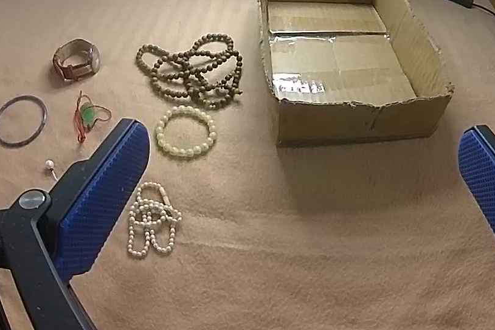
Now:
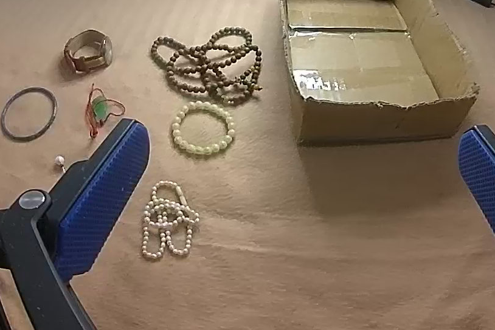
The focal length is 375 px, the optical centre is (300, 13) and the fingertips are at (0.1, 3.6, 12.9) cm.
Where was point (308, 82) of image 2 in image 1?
[287, 86]
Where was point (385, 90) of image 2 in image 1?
[362, 92]
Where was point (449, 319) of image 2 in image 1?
[428, 315]
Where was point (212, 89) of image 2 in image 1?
[194, 93]
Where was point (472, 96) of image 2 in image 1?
[446, 95]
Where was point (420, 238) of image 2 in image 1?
[399, 235]
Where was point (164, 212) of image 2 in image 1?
[149, 212]
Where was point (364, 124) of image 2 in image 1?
[340, 125]
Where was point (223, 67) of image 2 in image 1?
[205, 73]
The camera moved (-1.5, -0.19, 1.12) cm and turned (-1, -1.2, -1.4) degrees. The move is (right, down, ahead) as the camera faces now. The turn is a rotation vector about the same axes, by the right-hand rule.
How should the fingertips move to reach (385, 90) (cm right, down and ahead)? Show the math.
Same point in image 1: (362, 92)
Lens distortion: small
With the camera's turn undone = (362, 92) rotated by (1, 1.2, 1.4) degrees = (368, 87)
Disparity in x = 368 − 385 = -17 px
Pixels from centre = 368 − 300 = 68 px
Depth = (focal length × move right − pixels from centre × move ahead) ÷ disparity = (375 × (-1.5) − 68 × 1.12) ÷ (-17) = (-562.5 − 76.16) ÷ (-17) = -638.66 ÷ (-17) = 37.6 cm
Right of the camera ≈ 8.7 cm
Down from the camera ≈ 8.0 cm
From the fingertips = (right, down, depth) − fingertips = (8.7, 8.0, 37.6) − (0.1, 3.6, 12.9) = (8.6, 4.4, 24.7) cm
Would the fingertips close on that exact spot? no
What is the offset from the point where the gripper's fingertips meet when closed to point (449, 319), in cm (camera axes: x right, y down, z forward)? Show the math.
Same point in image 1: (428, 315)
Lens distortion: too large to triangulate
Depth by eye ≈ 19.1 cm
Right of the camera ≈ 11.0 cm
Down from the camera ≈ 22.6 cm
From the fingertips = (right, down, depth) − fingertips = (11.0, 22.6, 19.1) − (0.1, 3.6, 12.9) = (10.9, 19.0, 6.2) cm
Would the fingertips close on that exact spot? no
